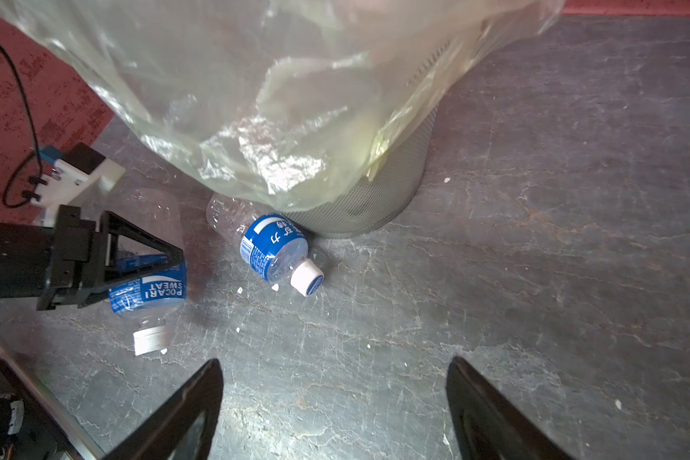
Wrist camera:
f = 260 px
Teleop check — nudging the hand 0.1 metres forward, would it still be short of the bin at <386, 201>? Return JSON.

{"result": true}

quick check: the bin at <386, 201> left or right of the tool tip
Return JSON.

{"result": "right"}

